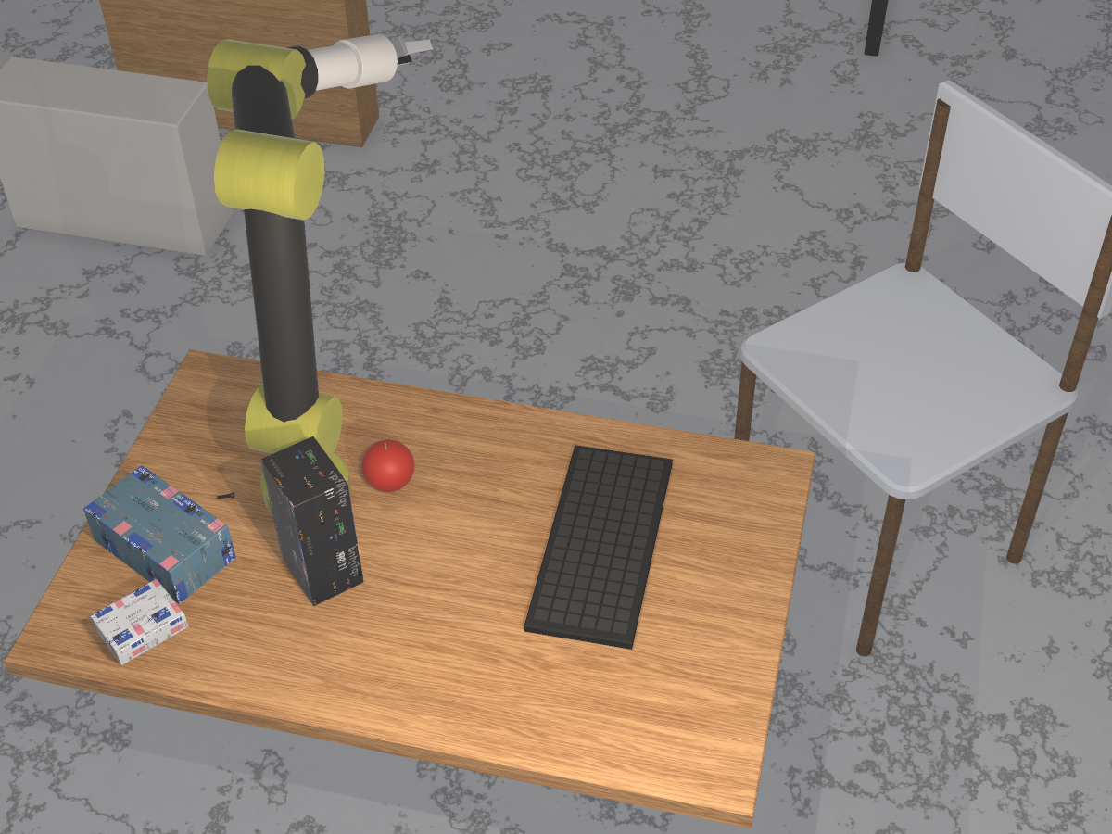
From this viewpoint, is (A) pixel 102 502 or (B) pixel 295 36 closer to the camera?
(A) pixel 102 502

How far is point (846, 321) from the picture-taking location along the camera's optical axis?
2750 millimetres

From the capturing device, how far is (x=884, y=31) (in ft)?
13.967

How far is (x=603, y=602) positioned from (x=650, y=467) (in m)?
0.230

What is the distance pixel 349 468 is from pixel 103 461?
1.311 metres

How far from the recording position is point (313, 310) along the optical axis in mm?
3479

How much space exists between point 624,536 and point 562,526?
7.9 centimetres

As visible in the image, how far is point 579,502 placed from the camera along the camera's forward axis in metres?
1.962

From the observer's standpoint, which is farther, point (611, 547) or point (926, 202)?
point (926, 202)

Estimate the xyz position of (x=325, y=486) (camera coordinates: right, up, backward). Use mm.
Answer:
(-262, -79, -1759)

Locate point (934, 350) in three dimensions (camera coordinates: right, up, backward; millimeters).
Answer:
(659, 115, -2693)

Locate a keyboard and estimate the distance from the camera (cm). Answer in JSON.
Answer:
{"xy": [600, 548], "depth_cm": 190.9}

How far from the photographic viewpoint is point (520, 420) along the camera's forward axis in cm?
208.5

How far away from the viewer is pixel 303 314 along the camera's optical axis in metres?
1.782

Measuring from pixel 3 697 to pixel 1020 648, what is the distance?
1.833 metres

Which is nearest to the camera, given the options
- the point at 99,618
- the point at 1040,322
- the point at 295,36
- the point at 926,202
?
the point at 99,618

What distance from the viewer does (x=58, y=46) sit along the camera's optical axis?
13.966ft

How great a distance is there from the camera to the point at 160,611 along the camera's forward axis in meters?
1.834
